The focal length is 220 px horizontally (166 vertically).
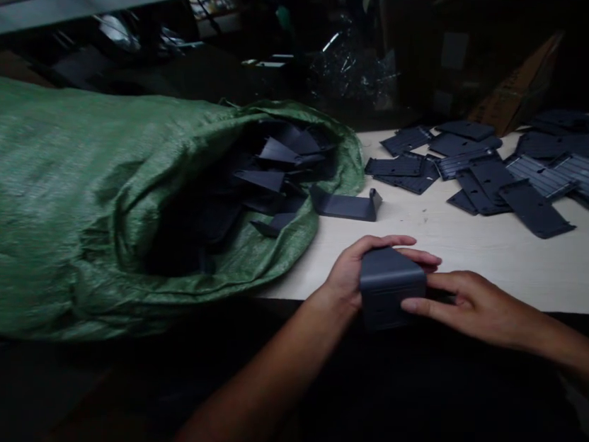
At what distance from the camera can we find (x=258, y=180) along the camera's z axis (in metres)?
0.457

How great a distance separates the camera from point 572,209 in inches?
11.63

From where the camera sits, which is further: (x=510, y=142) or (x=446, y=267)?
(x=510, y=142)

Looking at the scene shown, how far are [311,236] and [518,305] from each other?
0.342 meters

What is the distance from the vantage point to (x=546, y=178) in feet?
1.063

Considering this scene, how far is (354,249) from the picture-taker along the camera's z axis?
26.9cm

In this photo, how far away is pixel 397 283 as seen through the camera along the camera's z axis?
23.3 cm

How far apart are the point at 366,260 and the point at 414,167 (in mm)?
374

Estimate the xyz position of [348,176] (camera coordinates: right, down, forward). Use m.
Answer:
(0.134, -0.148, 0.549)

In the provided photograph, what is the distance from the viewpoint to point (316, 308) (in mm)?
274

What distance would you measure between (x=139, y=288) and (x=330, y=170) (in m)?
0.452

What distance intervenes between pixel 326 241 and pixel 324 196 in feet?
0.434

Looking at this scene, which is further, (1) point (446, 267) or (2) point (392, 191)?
(2) point (392, 191)

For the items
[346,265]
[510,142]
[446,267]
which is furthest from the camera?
[510,142]

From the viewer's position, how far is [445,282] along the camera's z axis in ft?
0.715

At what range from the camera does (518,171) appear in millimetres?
357

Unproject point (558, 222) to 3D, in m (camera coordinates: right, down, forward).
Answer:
(0.466, 0.008, 0.296)

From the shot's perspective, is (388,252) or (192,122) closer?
(388,252)

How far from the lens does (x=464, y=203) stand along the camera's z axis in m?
0.386

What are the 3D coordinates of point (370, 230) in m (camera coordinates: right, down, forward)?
(0.157, 0.027, 0.451)

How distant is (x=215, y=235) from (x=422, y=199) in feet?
1.436

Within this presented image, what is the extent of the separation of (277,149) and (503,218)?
1.647ft

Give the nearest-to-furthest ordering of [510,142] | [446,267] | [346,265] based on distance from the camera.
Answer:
1. [346,265]
2. [446,267]
3. [510,142]
